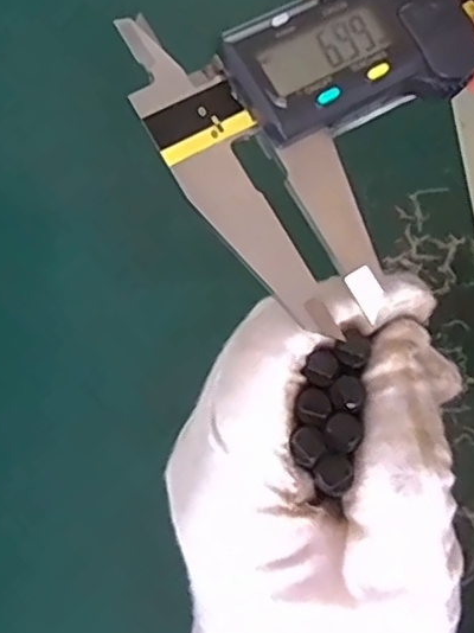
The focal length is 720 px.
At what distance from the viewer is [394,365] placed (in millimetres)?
166

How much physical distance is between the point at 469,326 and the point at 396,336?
185 mm

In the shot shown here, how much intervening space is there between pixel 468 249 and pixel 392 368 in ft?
0.667

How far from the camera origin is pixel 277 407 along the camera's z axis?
160 mm

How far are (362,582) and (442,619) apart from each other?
0.067ft

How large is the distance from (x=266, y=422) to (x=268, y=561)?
0.095 feet

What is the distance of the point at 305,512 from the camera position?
6.51 inches

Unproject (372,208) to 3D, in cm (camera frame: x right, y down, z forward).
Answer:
(6.8, -5.5, 35.5)

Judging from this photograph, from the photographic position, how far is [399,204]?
0.358 metres

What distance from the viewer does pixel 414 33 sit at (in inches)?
6.42

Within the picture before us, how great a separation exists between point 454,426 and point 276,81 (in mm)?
217

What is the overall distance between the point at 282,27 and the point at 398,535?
11.3 cm

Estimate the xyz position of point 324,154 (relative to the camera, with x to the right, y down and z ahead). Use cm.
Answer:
(2.0, -3.8, 16.4)

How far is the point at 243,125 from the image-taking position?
0.161 m

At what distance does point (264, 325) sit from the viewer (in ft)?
0.538

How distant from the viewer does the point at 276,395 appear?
0.524ft

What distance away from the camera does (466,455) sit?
1.064ft

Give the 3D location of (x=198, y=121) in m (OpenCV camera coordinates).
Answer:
(-0.009, -0.044, 0.159)
